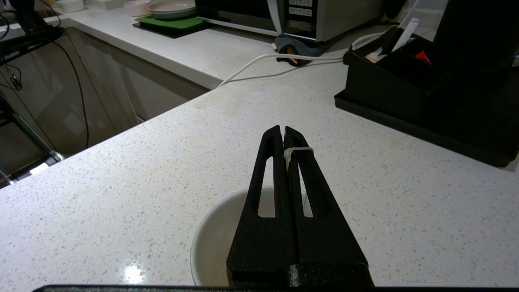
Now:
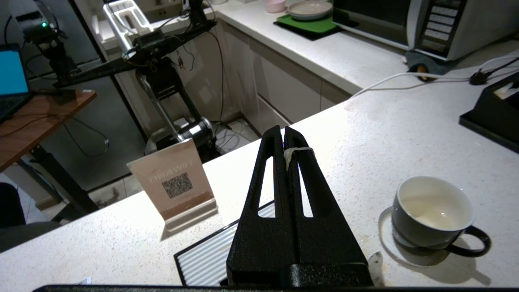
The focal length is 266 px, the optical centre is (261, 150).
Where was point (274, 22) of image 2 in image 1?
[134, 24]
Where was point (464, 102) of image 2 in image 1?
[340, 82]
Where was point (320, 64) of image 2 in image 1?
[177, 60]
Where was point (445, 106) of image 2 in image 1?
[320, 89]
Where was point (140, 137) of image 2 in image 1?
out of view
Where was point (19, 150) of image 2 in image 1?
out of view
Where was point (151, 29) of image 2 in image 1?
out of view
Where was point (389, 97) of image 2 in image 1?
[254, 86]
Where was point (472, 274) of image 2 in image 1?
out of view
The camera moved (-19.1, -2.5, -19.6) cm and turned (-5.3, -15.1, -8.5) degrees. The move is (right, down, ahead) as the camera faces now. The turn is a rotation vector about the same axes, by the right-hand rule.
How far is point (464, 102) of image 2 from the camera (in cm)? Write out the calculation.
In image 1: (340, 82)
Lens distortion: small
With the camera's turn undone = (340, 82) rotated by (5.3, 15.1, 8.5) degrees = (442, 64)
Parallax in y = 64 - 102 = -38 px
Pixels from centre = 64 - 150 = -86 px
Depth = (focal length * move down - pixels from centre * move ahead) / parallax = (266 * (-2.5) - (-86) * (-19.6)) / (-38) = (-665 - 1685.6) / (-38) = -2350.6 / (-38) = 61.9 cm
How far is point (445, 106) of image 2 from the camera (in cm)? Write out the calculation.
In image 1: (320, 89)
Lens distortion: small
With the camera's turn undone = (320, 89) rotated by (5.3, 15.1, 8.5) degrees = (415, 71)
Parallax in y = 71 - 106 = -35 px
Pixels from centre = 71 - 150 = -79 px
Depth = (focal length * move down - pixels from centre * move ahead) / parallax = (266 * (-2.5) - (-79) * (-19.6)) / (-35) = (-665 - 1548.4) / (-35) = -2213.4 / (-35) = 63.2 cm
